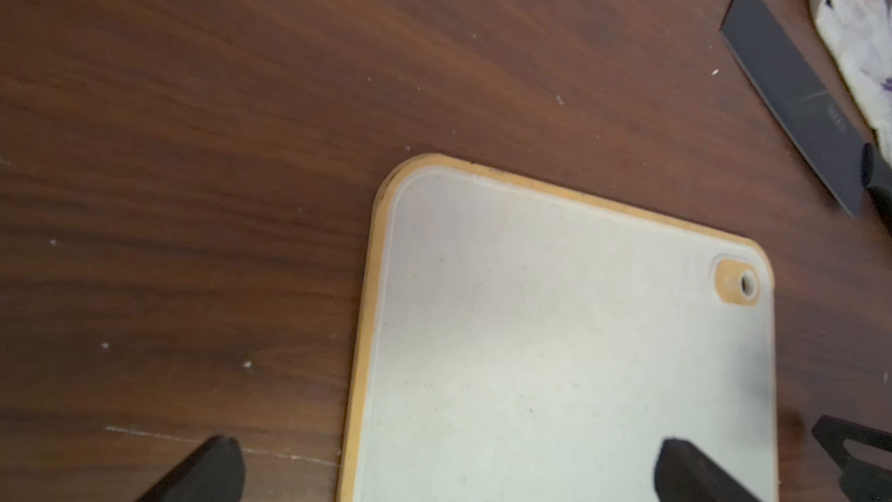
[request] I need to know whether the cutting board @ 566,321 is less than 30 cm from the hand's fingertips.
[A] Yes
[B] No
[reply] A
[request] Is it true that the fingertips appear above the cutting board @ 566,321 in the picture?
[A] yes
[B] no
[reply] B
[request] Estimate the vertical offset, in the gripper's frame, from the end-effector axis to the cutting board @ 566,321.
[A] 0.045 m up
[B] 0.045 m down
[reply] B
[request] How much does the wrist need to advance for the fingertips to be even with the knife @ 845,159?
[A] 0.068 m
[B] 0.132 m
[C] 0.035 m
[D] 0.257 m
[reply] D
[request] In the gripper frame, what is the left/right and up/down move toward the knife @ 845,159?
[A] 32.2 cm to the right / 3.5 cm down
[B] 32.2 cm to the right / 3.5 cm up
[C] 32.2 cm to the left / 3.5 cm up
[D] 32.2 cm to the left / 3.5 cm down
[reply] A
